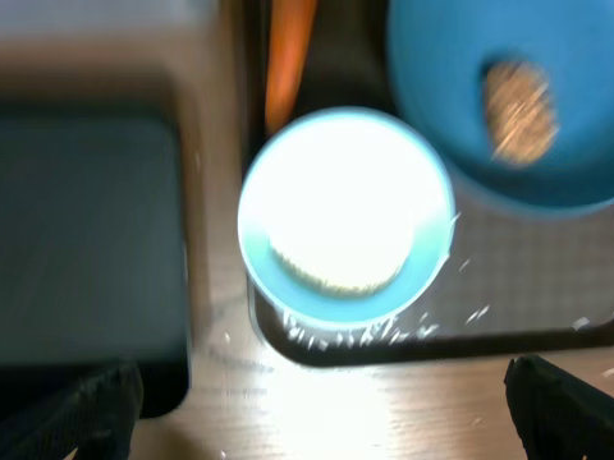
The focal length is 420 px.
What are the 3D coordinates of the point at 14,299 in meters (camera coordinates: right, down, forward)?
(-0.185, 0.044, 0.270)

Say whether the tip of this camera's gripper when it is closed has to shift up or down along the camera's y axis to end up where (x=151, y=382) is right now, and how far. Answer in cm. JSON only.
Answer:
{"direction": "down", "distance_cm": 6.7}

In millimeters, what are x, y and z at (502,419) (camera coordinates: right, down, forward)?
(150, 146, 310)

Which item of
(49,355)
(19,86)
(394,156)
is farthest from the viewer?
(49,355)

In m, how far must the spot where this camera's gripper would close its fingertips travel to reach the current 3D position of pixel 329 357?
0.203

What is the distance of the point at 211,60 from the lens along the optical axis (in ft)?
0.847

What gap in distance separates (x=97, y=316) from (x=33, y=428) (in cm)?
23.3

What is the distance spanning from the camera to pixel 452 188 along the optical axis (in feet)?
0.905

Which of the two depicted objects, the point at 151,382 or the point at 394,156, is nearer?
the point at 394,156

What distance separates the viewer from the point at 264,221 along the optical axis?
25.0 cm

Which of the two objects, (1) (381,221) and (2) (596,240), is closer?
(1) (381,221)

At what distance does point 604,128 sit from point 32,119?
362 millimetres

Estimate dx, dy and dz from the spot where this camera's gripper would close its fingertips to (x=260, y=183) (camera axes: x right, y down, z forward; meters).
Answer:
(-0.028, -0.059, 0.129)

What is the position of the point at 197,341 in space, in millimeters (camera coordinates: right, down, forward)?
(-74, 76, 285)

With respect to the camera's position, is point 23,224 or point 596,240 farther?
point 596,240

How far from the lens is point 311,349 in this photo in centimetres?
28.8

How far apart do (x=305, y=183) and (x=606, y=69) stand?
21.7cm

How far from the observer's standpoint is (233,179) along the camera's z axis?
270mm

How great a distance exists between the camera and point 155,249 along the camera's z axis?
0.887ft

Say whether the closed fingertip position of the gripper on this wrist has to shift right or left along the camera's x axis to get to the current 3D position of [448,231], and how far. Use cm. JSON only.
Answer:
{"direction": "right", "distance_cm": 7.7}

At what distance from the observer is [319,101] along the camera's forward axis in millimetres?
263

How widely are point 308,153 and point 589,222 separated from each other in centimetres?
21.0

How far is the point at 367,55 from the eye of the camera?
0.856 feet

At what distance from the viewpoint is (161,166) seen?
26.3 cm

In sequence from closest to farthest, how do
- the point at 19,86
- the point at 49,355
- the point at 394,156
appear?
1. the point at 394,156
2. the point at 19,86
3. the point at 49,355

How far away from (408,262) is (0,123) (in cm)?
26.1

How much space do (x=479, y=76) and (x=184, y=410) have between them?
0.991ft
